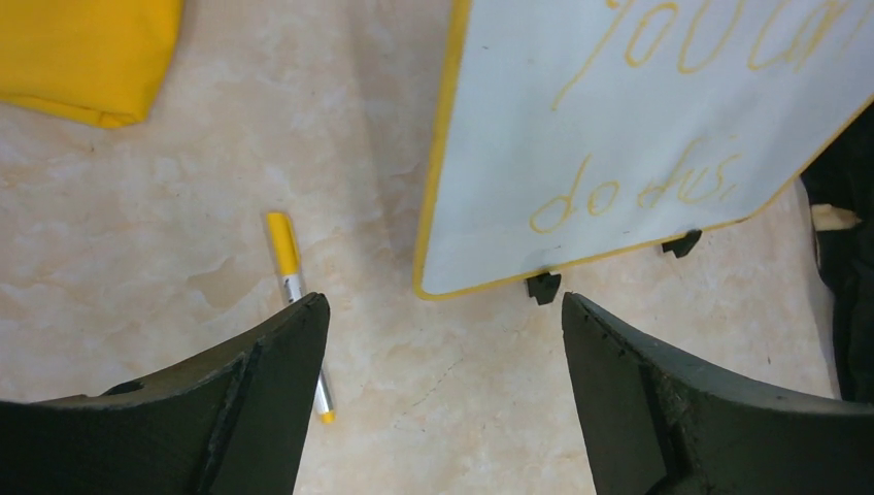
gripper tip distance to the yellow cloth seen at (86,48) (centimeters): 25.7
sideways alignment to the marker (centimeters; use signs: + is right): -10.9
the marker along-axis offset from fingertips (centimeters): 11.8
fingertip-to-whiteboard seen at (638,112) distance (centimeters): 16.6
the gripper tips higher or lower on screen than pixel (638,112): lower
